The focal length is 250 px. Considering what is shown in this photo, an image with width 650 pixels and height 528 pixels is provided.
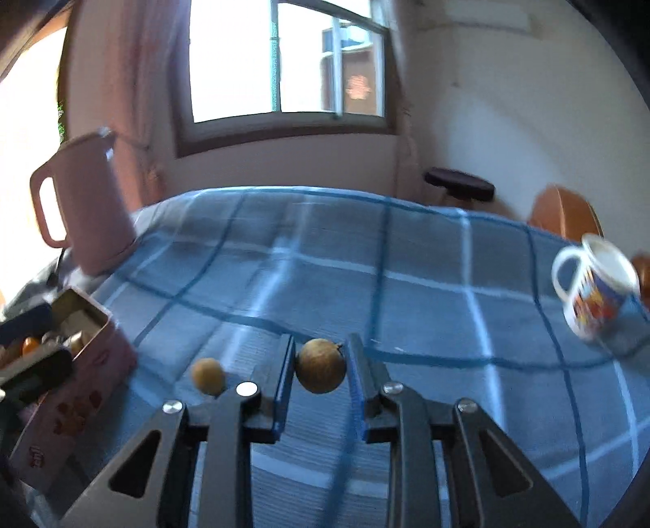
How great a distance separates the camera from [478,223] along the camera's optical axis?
258mm

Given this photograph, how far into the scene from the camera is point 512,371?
14.6cm

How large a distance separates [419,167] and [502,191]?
0.84 metres

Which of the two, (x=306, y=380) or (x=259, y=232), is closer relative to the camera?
(x=306, y=380)

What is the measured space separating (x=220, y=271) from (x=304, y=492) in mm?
240

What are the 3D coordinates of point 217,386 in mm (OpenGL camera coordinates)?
(-68, -73, -148)

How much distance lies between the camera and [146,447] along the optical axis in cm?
4.6

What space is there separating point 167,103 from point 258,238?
0.99m

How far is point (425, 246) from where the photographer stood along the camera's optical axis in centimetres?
26.7

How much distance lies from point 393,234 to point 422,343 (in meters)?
0.14

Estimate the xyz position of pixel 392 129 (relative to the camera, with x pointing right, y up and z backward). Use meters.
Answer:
(0.668, 1.324, -1.856)

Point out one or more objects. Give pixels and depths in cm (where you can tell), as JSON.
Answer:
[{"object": "printed mug", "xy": [595, 288]}, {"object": "pink jug", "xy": [87, 203]}, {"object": "blue checked cloth", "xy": [366, 264], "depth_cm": 26.5}, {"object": "pink tin", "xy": [81, 366]}, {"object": "round brownish fruit", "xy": [321, 366], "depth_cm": 10.7}]

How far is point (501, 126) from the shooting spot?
137.6 centimetres

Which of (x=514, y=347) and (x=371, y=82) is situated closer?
(x=514, y=347)

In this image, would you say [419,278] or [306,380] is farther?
[419,278]

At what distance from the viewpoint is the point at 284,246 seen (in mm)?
290

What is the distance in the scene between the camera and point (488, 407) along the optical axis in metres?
0.12

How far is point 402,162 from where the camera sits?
2.04 meters
